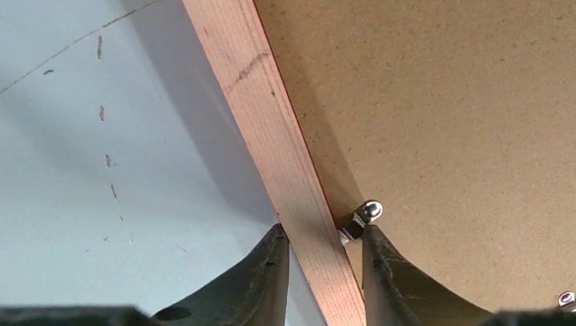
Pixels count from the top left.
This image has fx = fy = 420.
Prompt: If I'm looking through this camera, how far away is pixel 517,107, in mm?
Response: 138

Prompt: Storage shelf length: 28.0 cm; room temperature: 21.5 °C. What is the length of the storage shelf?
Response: The storage shelf is 28.0 cm long.

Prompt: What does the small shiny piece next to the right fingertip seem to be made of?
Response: Silver-coloured metal

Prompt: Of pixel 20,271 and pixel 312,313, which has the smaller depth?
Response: pixel 20,271

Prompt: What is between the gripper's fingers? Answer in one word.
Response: Strip

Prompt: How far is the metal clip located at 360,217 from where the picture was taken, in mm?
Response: 150

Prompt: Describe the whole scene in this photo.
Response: Two dark gripper fingers reach in from the bottom and close around a pale wooden strip that runs diagonally across the view. A plain brown board fills the right side, with small shiny metal pieces on it, and a pale bluish surface with dark scuff marks is on the left.

